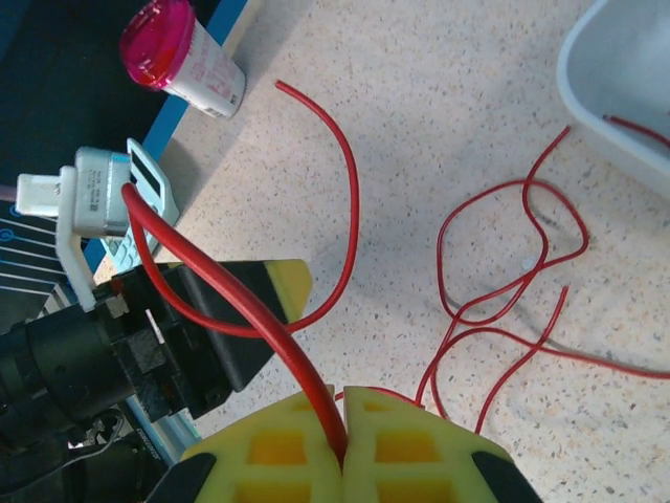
What's the z-distance of the spot at (262, 377) from the camera?
Answer: Around 14.3 inches.
At what distance from the camera does the spot at (111, 60) appear?
Answer: Around 19.9 inches.
From where this photo was taken, how far away is the spot at (124, 213)?
Answer: Around 7.9 inches.
Determine the distance from the spot at (124, 213) to the spot at (643, 399).
Answer: Around 11.7 inches.
Measure the spot at (58, 191) to the spot at (590, 198), straight line.
Answer: Around 12.4 inches.
Camera-to-spot at (643, 399) range?
Answer: Around 9.0 inches.
What's nearer the camera in this picture, the spot at (58, 191) or the spot at (590, 198)?
Answer: The spot at (58, 191).
How distant is the spot at (262, 377) from the spot at (343, 173)?
Answer: Around 7.8 inches.
